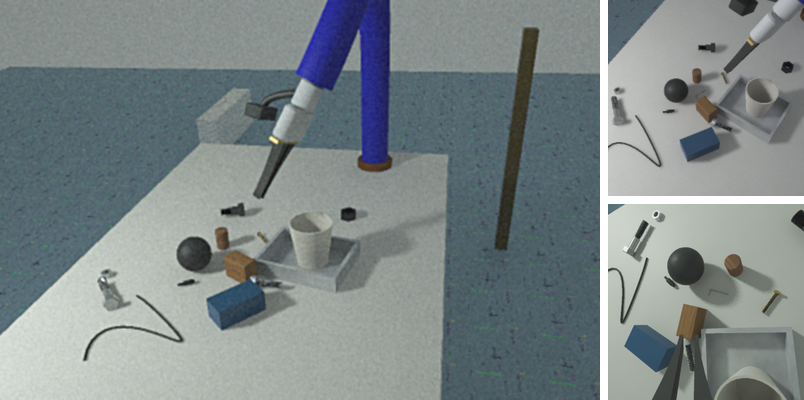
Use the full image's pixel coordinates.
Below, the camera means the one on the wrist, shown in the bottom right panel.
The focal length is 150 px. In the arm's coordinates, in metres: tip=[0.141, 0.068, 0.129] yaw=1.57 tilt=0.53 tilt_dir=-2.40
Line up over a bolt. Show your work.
Bolt: at (689, 354)
Going straight down, the gripper lands at: (723, 332)
Error right in the image ≈ -0.060 m
Error up in the image ≈ -0.039 m
Image right, in the arm's axes = (cos(yaw), sin(yaw)) = (cos(1.57), sin(1.57)) = (0.001, 1.000)
Image up, in the arm's axes = (-sin(yaw), cos(yaw)) = (-1.000, 0.001)
Move = error right · image right + error up · image up = -0.060 · (0.001, 1.000) + (-0.039) · (-1.000, 0.001) = (0.039, -0.060) m
Goal = tip + move = (0.141, 0.068) + (0.039, -0.060) = (0.180, 0.008) m
Length of the move = √(0.039² + (-0.060)²) = 0.072 m
Lined up before the move (within 0.02 m)? 0.072 ≥ 0.02, so no
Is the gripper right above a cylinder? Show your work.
Cylinder: at (733, 265)
Going straight down, the gripper lands at: (723, 332)
Error right in the image ≈ 0.027 m
Error up in the image ≈ 0.104 m
Image right, in the arm's axes = (cos(yaw), sin(yaw)) = (cos(1.57), sin(1.57)) = (0.001, 1.000)
Image up, in the arm's axes = (-sin(yaw), cos(yaw)) = (-1.000, 0.001)
Move = error right · image right + error up · image up = 0.027 · (0.001, 1.000) + 0.104 · (-1.000, 0.001) = (-0.104, 0.027) m
Goal = tip + move = (0.141, 0.068) + (-0.104, 0.027) = (0.037, 0.095) m
Length of the move = √((-0.104)² + 0.027²) = 0.107 m
Lined up (within 0.02 m)? 0.107 ≥ 0.02, so no
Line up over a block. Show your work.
Block: at (691, 321)
Going straight down, the gripper lands at: (723, 332)
Error right in the image ≈ -0.043 m
Error up in the image ≈ 0.019 m
Image right, in the arm's axes = (cos(yaw), sin(yaw)) = (cos(1.57), sin(1.57)) = (0.001, 1.000)
Image up, in the arm's axes = (-sin(yaw), cos(yaw)) = (-1.000, 0.001)
Move = error right · image right + error up · image up = -0.043 · (0.001, 1.000) + 0.019 · (-1.000, 0.001) = (-0.019, -0.043) m
Goal = tip + move = (0.141, 0.068) + (-0.019, -0.043) = (0.122, 0.025) m
Length of the move = √((-0.019)² + (-0.043)²) = 0.047 m
Lined up before the move (within 0.02 m)? 0.047 ≥ 0.02, so no
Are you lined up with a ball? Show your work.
Ball: at (685, 265)
Going straight down, the gripper lands at: (723, 332)
Error right in the image ≈ -0.045 m
Error up in the image ≈ 0.106 m
Image right, in the arm's axes = (cos(yaw), sin(yaw)) = (cos(1.57), sin(1.57)) = (0.001, 1.000)
Image up, in the arm's axes = (-sin(yaw), cos(yaw)) = (-1.000, 0.001)
Move = error right · image right + error up · image up = -0.045 · (0.001, 1.000) + 0.106 · (-1.000, 0.001) = (-0.106, -0.045) m
Goal = tip + move = (0.141, 0.068) + (-0.106, -0.045) = (0.035, 0.023) m
Length of the move = √((-0.106)² + (-0.045)²) = 0.115 m
Lined up (within 0.02 m)? 0.115 ≥ 0.02, so no
